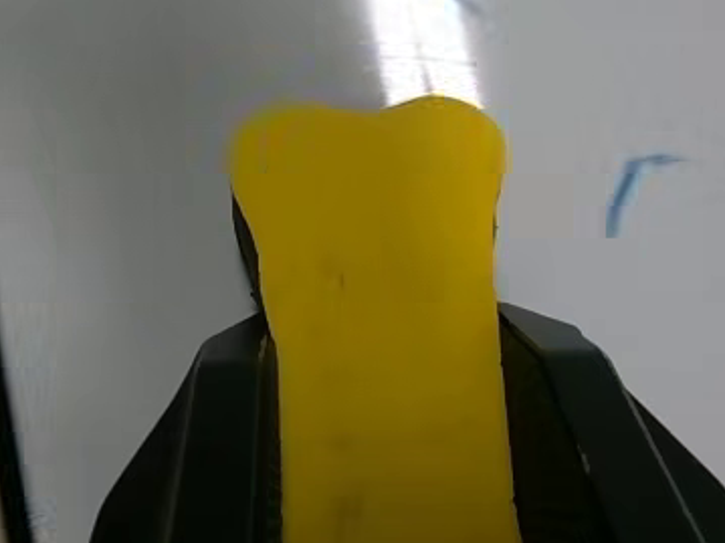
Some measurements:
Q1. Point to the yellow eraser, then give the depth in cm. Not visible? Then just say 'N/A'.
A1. column 376, row 390, 8 cm

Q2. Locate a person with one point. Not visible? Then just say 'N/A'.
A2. N/A

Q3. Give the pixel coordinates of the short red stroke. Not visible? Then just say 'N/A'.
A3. N/A

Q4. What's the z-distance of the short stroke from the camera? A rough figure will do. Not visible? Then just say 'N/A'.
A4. 13 cm

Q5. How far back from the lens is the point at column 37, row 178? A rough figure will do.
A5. 12 cm

